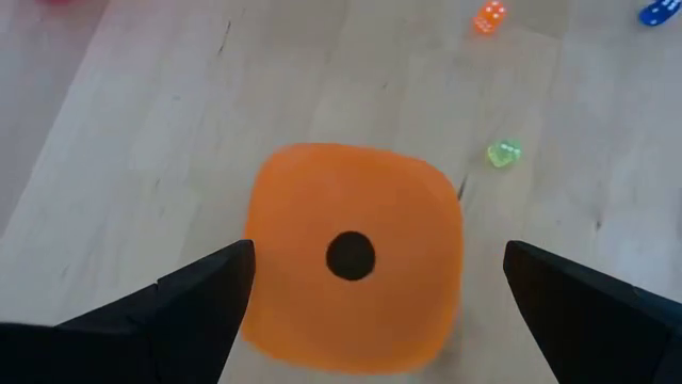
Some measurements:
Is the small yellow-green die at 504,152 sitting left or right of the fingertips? right
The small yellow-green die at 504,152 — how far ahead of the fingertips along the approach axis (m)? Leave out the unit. 0.119
